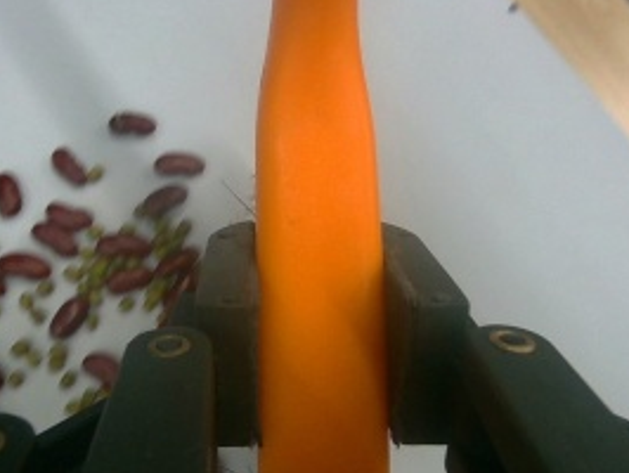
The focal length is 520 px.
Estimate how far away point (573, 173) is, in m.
0.229
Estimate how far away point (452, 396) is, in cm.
7.8
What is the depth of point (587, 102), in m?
0.242
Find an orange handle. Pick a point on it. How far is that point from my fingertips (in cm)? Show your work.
Where the fingertips would meet: at (311, 301), depth ≈ 11.2 cm
Orange handle: at (322, 377), depth ≈ 8.1 cm
Ahead = object depth − fingertip depth = 8.1 − 11.2 = -3.1 cm
Right of the fingertips ≈ -0.1 cm
Down from the fingertips ≈ 1.0 cm
Total distance = √(ahead² + right² + down²) = √((-3.1)² + (-0.1)² + 1.0²) = 3.3 cm
